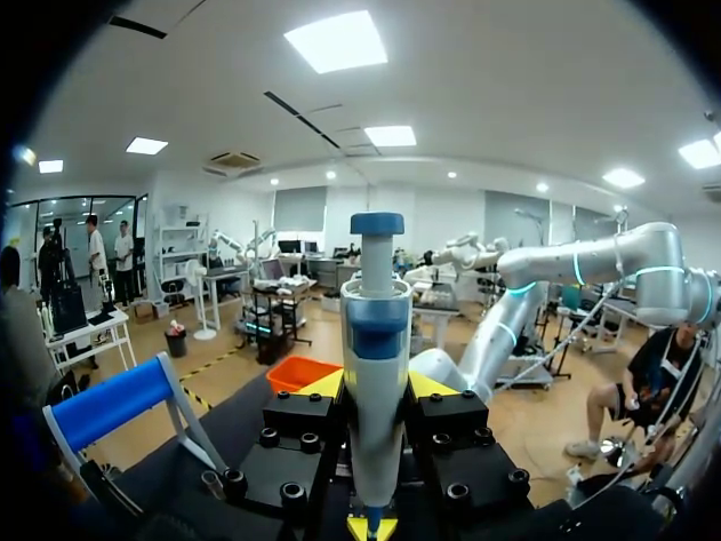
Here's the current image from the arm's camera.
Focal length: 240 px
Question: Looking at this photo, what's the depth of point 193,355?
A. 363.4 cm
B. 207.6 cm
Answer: B

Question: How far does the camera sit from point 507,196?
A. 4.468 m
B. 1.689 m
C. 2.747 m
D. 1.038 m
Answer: A

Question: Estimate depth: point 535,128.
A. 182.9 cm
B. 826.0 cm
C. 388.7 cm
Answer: A

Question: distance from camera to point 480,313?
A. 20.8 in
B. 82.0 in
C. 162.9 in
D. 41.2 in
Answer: C

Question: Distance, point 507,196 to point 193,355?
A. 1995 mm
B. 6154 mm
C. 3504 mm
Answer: B

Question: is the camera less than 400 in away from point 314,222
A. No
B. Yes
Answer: B

